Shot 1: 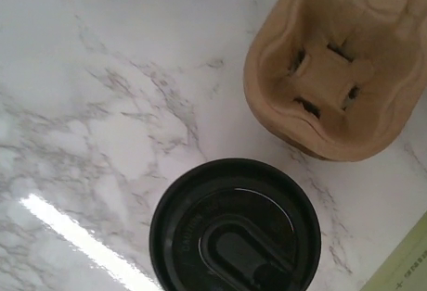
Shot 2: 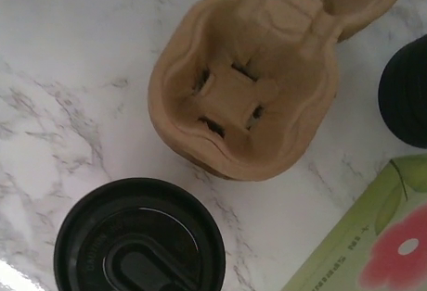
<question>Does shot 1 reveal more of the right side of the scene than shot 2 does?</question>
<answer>no</answer>
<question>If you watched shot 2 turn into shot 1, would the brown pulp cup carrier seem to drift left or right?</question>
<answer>right</answer>
